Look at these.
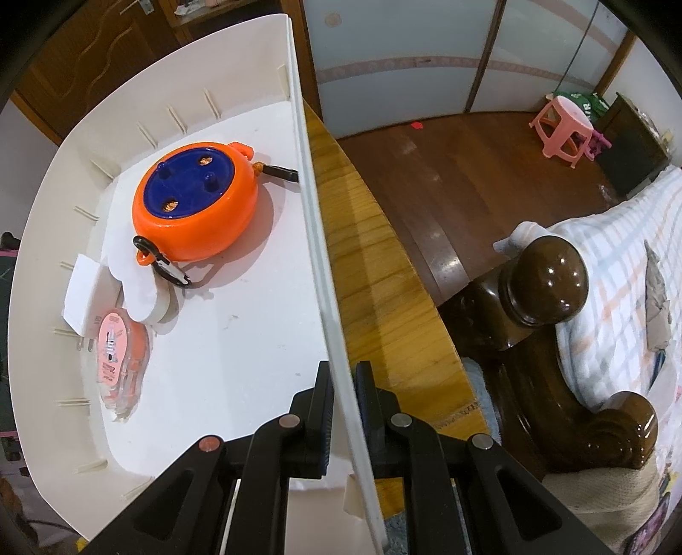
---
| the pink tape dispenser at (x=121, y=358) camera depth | 12.3 cm. |
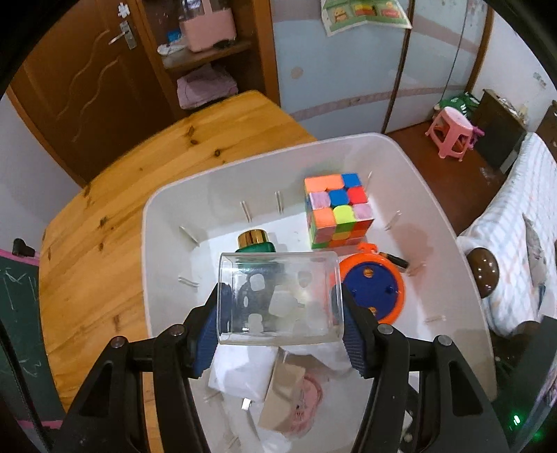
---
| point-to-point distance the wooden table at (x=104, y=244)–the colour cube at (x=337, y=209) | 34.6 cm. |
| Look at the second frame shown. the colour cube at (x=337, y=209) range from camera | 18.6 cm. |
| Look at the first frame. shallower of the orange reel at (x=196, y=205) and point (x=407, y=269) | The orange reel at (x=196, y=205). |
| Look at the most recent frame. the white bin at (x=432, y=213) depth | 15.1 cm. |
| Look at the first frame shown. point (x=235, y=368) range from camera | 13.6 cm. |
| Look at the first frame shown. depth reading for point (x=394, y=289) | 14.2 cm. |
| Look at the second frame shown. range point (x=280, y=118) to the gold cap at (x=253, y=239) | 25.0 cm. |
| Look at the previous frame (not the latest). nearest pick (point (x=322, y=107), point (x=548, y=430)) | Point (x=548, y=430). |
